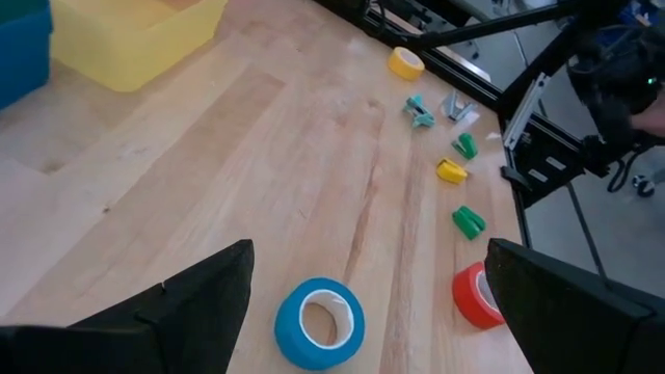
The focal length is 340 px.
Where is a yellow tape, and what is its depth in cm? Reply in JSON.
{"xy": [405, 62], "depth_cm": 56.5}
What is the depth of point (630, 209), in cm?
317.5
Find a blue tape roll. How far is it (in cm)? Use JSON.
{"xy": [322, 291], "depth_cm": 24.9}
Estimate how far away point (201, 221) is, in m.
0.27
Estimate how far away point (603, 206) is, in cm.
296.5
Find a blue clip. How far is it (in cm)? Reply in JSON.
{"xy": [423, 118], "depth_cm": 50.0}
